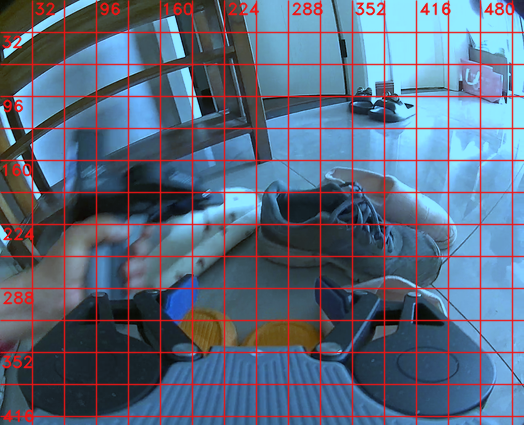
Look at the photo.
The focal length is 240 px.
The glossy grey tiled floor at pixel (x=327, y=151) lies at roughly 62.8 cm from the camera.
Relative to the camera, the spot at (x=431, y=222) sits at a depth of 29.5 cm.
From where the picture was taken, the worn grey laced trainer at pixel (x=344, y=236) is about 25.1 cm away.
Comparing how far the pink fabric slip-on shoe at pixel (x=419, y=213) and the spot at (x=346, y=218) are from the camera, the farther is the pink fabric slip-on shoe at pixel (x=419, y=213).
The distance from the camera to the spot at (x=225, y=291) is 32.5 cm.
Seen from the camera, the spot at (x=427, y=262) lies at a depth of 23.2 cm.
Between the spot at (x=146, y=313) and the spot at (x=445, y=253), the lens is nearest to the spot at (x=146, y=313).
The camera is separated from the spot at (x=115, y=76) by 59.8 cm.
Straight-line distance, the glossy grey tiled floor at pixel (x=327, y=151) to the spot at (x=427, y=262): 46.2 cm.
